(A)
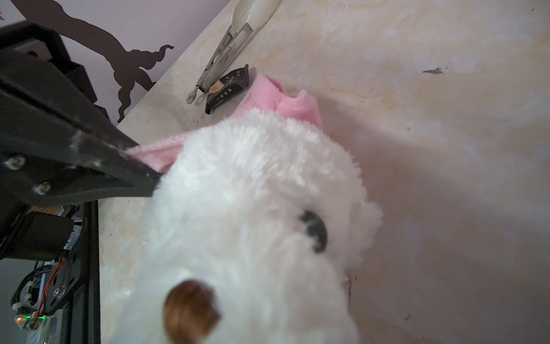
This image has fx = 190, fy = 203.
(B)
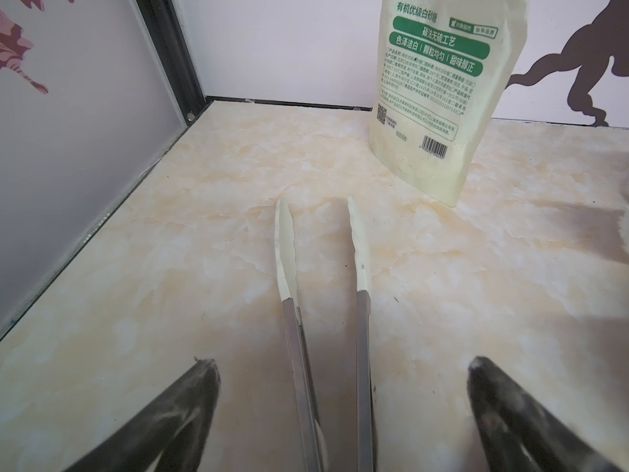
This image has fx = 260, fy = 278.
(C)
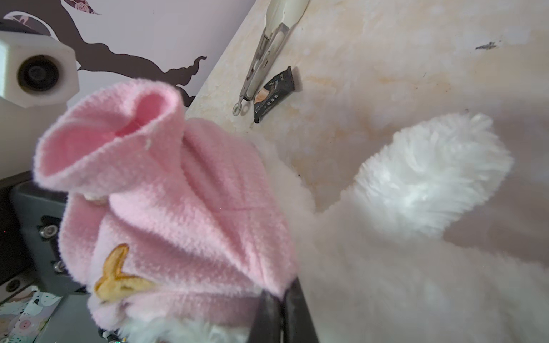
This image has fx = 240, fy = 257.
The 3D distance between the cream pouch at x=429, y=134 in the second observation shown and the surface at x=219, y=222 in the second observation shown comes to 0.204 metres.
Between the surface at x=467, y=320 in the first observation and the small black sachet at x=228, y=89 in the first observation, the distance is 0.304 metres.
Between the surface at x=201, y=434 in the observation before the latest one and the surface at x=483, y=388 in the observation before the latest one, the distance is 0.093 metres.
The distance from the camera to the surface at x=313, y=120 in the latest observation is 0.297 metres.
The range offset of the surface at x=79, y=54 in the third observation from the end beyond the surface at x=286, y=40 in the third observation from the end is 0.151 metres.
